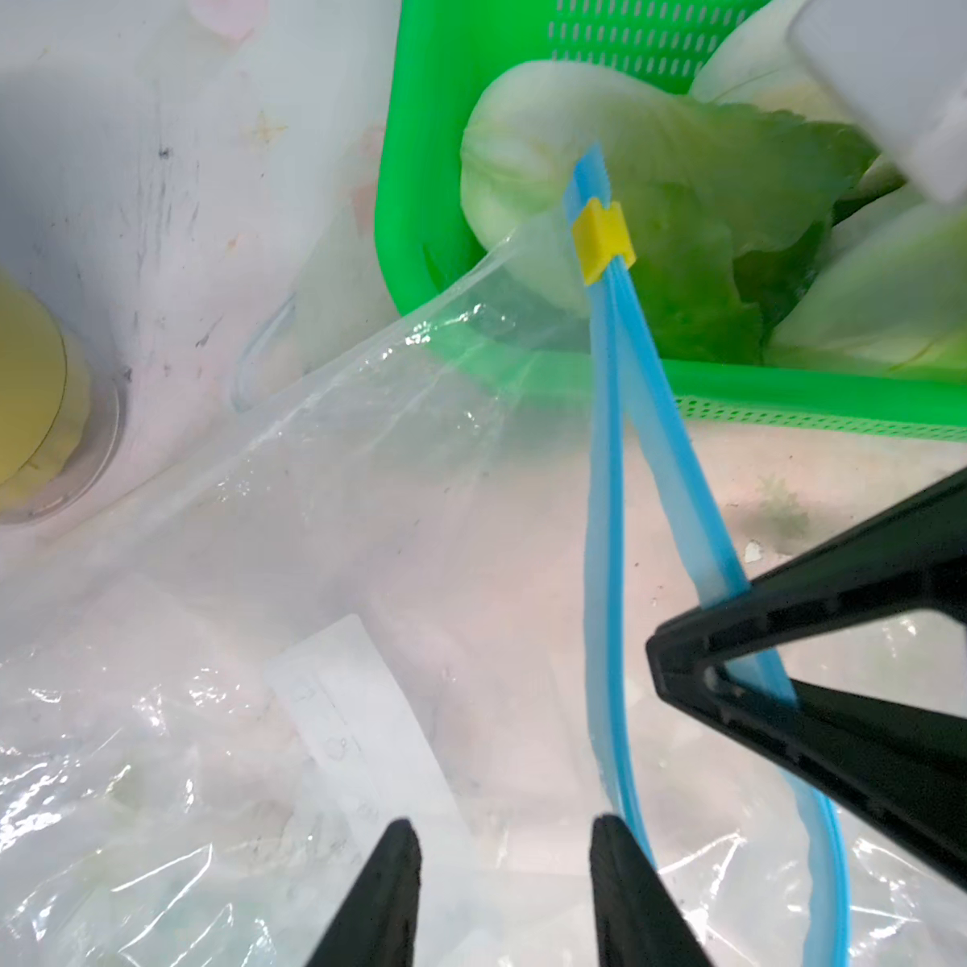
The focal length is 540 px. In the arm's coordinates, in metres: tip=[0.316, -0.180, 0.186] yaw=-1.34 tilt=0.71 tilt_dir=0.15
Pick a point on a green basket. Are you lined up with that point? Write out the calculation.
Green basket: pixel (465, 42)
Spot straight below the gripper: (480, 718)
Error right in the image ≈ -0.012 m
Error up in the image ≈ 0.312 m
Image right, in the arm's axes = (cos(yaw), sin(yaw)) = (cos(-1.34), sin(-1.34)) = (0.229, -0.973)
Image up, in the arm's axes = (-sin(yaw), cos(yaw)) = (0.973, 0.229)
Move = error right * image right + error up * image up = -0.012 * (0.229, -0.973) + 0.312 * (0.973, 0.229) = (0.301, 0.083) m
Target = tip + move = (0.316, -0.180) + (0.301, 0.083) = (0.617, -0.097) m
Distance to move = sqrt(0.301^2 + 0.083^2) = 0.312 m
Lined up (within 0.02 m)? 0.312 >= 0.02, so no
